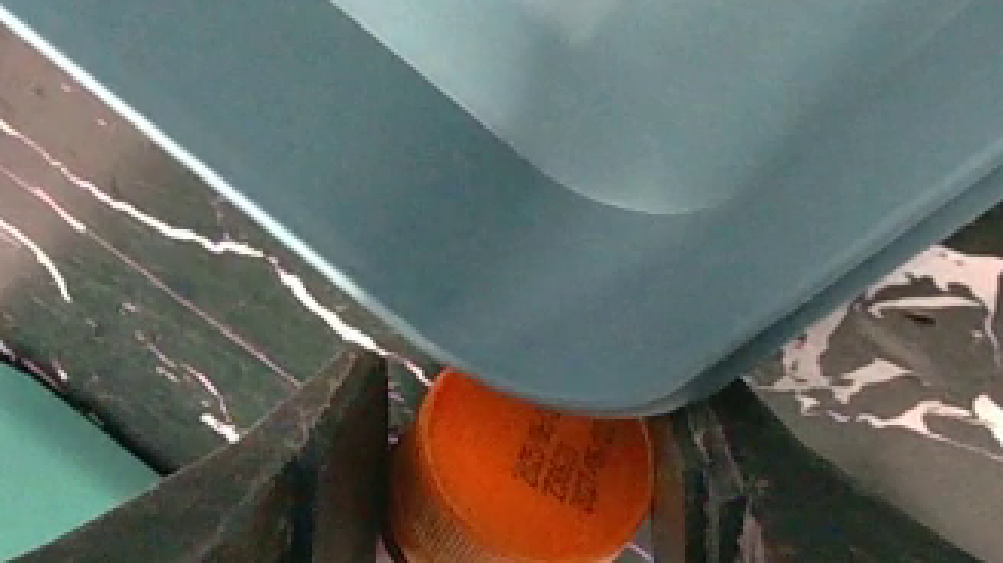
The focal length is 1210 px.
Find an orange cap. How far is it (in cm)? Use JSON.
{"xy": [515, 500], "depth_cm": 13.1}
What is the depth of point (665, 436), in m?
0.124
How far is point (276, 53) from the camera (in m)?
0.129
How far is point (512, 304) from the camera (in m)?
0.127
